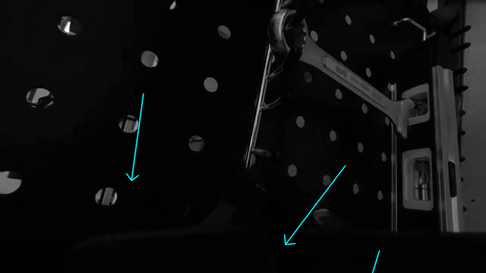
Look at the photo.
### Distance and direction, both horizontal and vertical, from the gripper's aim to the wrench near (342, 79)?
5.0 cm to the right and 3.8 cm up

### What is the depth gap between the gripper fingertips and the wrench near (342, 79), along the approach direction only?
5.8 cm

